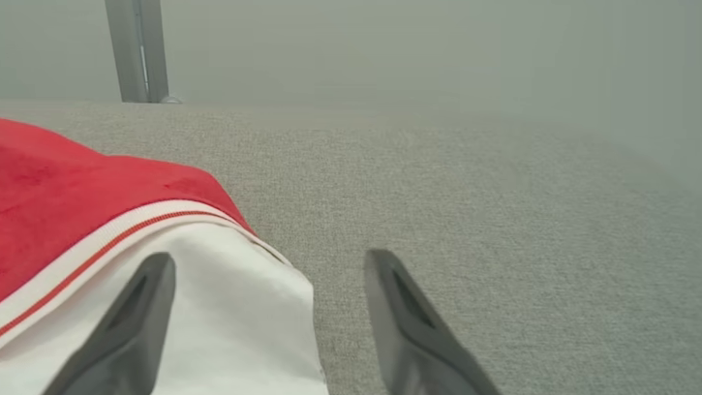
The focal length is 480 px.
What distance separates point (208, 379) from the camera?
0.164 metres

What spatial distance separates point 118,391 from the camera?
2.66 inches

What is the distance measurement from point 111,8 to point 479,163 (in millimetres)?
540

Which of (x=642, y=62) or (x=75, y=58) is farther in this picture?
(x=642, y=62)

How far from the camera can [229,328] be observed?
6.67 inches

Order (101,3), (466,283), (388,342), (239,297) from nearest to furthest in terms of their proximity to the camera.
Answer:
(388,342)
(239,297)
(466,283)
(101,3)

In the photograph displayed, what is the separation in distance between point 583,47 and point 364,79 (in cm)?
30.2

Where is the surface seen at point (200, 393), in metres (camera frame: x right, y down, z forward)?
(-0.053, 0.071, 0.161)

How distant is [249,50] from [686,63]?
623mm

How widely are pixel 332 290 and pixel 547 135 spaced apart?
0.924ft

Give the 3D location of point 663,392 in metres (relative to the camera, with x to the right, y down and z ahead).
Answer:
(0.126, 0.080, 0.215)

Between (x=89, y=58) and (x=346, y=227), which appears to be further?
(x=89, y=58)

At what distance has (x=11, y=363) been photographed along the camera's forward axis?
5.73 inches

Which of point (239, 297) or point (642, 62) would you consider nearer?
point (239, 297)

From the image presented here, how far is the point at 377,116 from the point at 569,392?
0.885 ft

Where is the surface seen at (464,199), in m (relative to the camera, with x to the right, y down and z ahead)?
(0.068, 0.002, 0.315)

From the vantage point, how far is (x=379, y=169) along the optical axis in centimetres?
33.3

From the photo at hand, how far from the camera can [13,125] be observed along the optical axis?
0.722 ft

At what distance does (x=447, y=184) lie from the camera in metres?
0.330

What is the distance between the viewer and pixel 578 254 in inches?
11.28

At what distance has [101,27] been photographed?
0.624 m

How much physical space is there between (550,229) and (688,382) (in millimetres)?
103

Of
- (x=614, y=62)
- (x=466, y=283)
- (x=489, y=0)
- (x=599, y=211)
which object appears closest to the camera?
(x=466, y=283)
